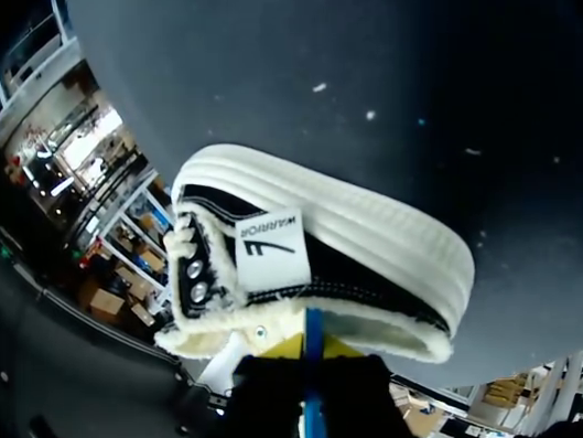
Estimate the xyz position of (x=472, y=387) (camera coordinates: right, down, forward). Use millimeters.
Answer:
(1035, 941, 743)

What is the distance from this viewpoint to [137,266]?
2560 millimetres

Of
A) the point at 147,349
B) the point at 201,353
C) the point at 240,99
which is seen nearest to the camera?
the point at 240,99

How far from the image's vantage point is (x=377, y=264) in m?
0.088

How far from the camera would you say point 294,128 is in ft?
0.363

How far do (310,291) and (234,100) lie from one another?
11.2 cm

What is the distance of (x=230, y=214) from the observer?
131 millimetres

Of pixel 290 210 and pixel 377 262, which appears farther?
pixel 290 210

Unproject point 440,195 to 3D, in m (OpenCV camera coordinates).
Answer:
(0.061, -0.011, 0.081)

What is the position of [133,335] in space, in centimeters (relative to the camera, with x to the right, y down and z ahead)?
(-299.9, 203.3, 315.1)

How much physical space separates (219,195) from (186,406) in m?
4.961

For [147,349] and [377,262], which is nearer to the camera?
[377,262]

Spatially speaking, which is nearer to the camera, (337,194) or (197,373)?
(337,194)

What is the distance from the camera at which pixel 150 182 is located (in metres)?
2.447

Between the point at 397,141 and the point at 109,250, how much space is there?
3362mm

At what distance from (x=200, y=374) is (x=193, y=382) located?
0.824 ft

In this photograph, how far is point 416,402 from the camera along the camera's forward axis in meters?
1.003

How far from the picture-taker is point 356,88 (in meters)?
0.073

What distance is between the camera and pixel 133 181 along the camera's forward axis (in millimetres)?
2347

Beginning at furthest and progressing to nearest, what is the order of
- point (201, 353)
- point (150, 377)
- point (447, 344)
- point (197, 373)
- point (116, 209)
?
point (197, 373)
point (150, 377)
point (116, 209)
point (201, 353)
point (447, 344)

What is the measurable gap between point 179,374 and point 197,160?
5259mm

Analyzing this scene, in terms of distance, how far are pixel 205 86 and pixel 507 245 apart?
18.6cm

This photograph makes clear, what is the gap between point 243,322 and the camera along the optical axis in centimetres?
9.1
